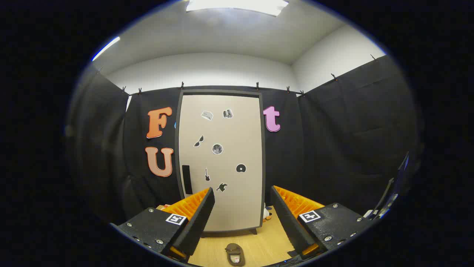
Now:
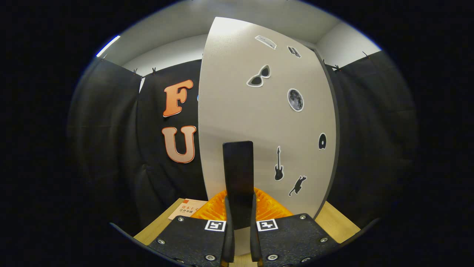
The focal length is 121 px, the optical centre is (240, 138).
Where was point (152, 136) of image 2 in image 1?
[136, 152]
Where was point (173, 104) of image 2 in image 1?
[155, 128]
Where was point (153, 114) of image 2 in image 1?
[138, 133]
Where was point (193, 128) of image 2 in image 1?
[171, 150]
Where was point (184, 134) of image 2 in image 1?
[164, 154]
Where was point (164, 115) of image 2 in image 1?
[147, 136]
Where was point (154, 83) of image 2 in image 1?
[139, 104]
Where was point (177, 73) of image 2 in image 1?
[159, 98]
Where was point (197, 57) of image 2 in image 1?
[176, 84]
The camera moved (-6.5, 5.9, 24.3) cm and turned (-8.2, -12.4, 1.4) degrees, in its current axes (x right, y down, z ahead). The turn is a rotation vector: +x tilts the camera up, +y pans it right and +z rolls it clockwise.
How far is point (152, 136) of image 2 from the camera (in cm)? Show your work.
Same point in image 1: (136, 152)
Lens distortion: too large to triangulate
Depth ≈ 77.5 cm
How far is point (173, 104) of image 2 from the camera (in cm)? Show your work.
Same point in image 1: (155, 128)
Lens distortion: too large to triangulate
Depth ≈ 76.4 cm
